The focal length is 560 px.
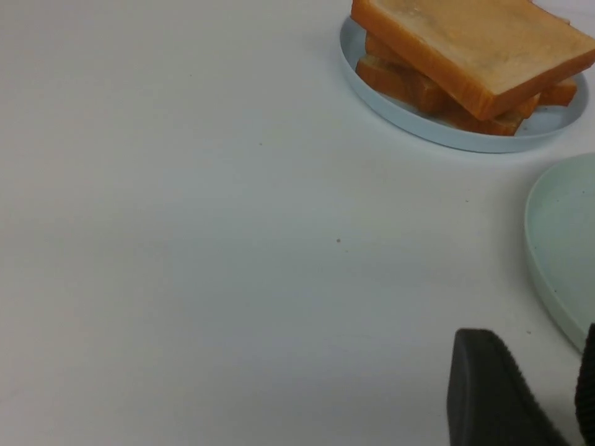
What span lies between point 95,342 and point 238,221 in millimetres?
93

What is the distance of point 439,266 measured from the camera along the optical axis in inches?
11.44

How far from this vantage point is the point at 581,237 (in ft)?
1.036

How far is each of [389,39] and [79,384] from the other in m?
0.262

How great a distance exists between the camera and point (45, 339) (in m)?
0.236

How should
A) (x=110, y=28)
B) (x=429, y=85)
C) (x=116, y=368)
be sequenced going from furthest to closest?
(x=110, y=28), (x=429, y=85), (x=116, y=368)

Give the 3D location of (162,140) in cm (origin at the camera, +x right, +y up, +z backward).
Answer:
(-7.8, 4.8, -33.2)

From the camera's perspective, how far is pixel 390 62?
0.375m

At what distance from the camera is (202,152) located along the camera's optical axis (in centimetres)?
32.9

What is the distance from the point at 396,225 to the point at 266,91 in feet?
0.458

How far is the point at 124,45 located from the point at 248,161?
144 millimetres

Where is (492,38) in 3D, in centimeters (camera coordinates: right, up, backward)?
(12.0, 11.4, -34.3)

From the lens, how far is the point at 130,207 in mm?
293

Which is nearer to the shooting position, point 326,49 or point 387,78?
point 387,78

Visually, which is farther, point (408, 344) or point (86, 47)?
point (86, 47)

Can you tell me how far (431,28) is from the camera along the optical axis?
34.5 cm

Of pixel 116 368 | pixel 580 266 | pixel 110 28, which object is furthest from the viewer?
pixel 110 28

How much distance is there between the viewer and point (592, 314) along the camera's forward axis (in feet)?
0.908

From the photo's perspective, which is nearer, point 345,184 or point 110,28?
point 345,184

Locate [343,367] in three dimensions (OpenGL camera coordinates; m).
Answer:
(0.020, -0.063, -0.243)

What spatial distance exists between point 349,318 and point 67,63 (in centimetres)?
25.4

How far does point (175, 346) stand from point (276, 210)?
3.79 inches

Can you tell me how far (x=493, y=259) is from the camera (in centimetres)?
29.9
